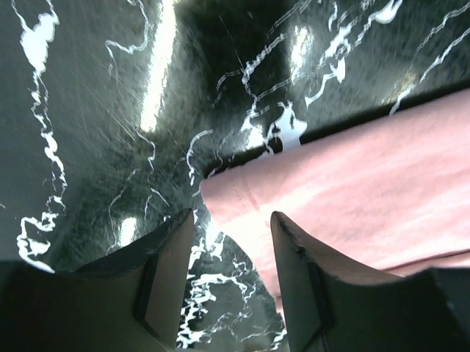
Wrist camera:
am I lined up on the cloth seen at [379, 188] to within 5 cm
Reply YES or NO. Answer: NO
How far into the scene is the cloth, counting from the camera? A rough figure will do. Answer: Around 17 cm
